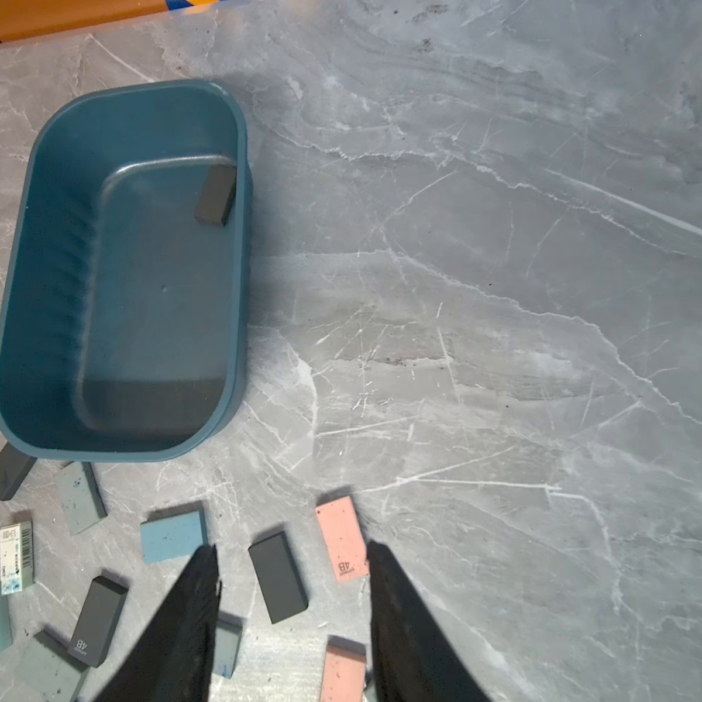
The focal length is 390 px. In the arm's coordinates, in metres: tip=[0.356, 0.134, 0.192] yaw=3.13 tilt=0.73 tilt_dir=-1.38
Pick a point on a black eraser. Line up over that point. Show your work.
Black eraser: pixel (278, 582)
Where the gripper would land: (340, 492)
Offset right in the image ≈ -0.040 m
Offset up in the image ≈ -0.052 m
Image right, in the arm's axes = (cos(yaw), sin(yaw)) = (cos(3.13), sin(3.13)) = (-1.000, 0.012)
Image up, in the arm's axes = (-sin(yaw), cos(yaw)) = (-0.012, -1.000)
Move = offset right * image right + offset up * image up = -0.040 * (-1.000, 0.012) + (-0.052) * (-0.012, -1.000) = (0.041, 0.052) m
Goal = tip + move = (0.356, 0.134) + (0.041, 0.052) = (0.397, 0.186) m
Distance to move = sqrt(0.041^2 + 0.052^2) = 0.066 m
Lined up before moving (within 0.02 m)? 0.066 >= 0.02, so no
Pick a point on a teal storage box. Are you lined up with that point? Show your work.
Teal storage box: pixel (28, 341)
Where the gripper would land: (340, 492)
Offset right in the image ≈ -0.215 m
Offset up in the image ≈ 0.093 m
Image right, in the arm's axes = (cos(yaw), sin(yaw)) = (cos(3.13), sin(3.13)) = (-1.000, 0.012)
Image up, in the arm's axes = (-sin(yaw), cos(yaw)) = (-0.012, -1.000)
Move = offset right * image right + offset up * image up = -0.215 * (-1.000, 0.012) + 0.093 * (-0.012, -1.000) = (0.214, -0.096) m
Goal = tip + move = (0.356, 0.134) + (0.214, -0.096) = (0.570, 0.038) m
Distance to move = sqrt(0.214^2 + (-0.096)^2) = 0.235 m
Lined up (within 0.02 m)? 0.235 >= 0.02, so no
